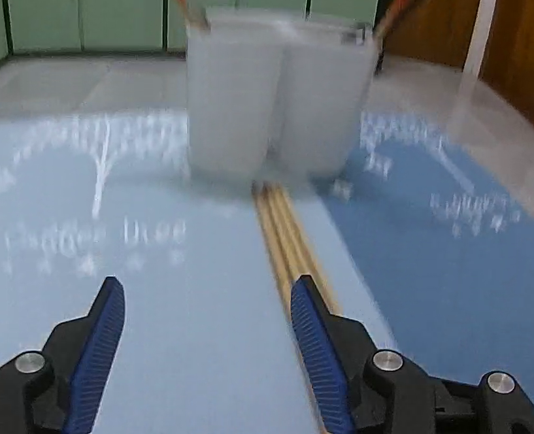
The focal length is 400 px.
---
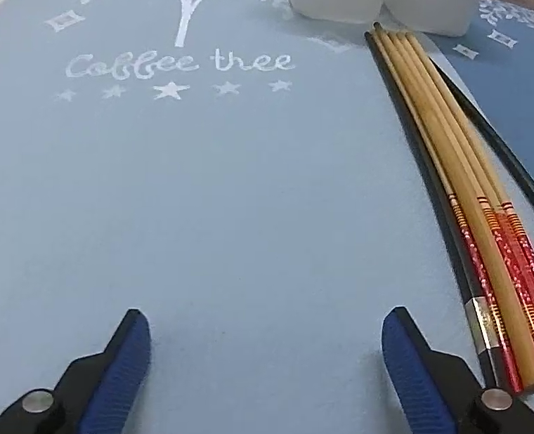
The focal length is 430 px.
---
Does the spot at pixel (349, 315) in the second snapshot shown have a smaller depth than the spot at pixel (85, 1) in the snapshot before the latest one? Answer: yes
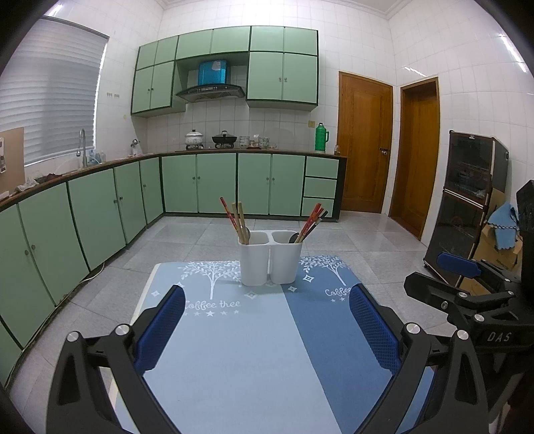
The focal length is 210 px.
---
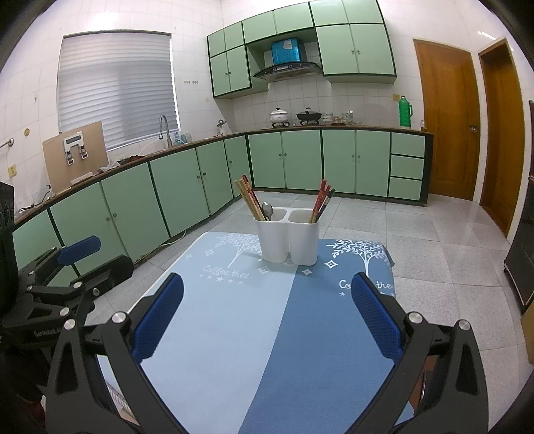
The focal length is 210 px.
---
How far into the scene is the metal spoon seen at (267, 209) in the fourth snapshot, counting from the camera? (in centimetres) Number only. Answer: 52
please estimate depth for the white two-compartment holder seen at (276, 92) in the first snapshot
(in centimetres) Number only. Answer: 29
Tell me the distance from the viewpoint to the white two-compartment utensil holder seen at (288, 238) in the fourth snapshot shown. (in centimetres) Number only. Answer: 47
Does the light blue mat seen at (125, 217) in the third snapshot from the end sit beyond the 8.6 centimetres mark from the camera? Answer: yes
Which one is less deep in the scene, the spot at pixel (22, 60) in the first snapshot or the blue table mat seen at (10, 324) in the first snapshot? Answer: blue table mat seen at (10, 324) in the first snapshot
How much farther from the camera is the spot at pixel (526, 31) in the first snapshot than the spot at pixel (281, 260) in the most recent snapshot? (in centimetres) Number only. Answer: 161
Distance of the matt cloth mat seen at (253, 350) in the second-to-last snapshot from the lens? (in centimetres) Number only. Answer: 32
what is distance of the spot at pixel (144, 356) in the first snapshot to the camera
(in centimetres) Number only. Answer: 20
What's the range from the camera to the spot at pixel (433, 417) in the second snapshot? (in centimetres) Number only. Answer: 8
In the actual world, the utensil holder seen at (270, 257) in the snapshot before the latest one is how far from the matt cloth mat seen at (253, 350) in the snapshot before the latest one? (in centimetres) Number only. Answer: 22
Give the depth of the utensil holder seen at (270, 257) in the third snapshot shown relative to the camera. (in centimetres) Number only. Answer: 48
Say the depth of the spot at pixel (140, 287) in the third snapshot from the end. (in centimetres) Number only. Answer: 14
